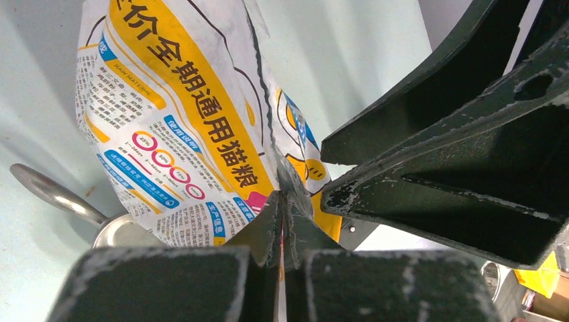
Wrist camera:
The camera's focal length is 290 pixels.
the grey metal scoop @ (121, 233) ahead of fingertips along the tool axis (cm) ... 7.5
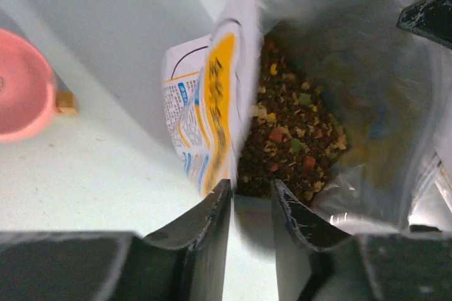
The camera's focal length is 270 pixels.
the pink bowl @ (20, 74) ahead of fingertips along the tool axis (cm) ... 19.3
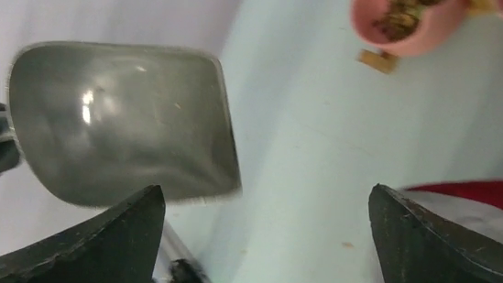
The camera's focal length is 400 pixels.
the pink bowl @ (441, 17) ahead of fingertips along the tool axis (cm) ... 26.3
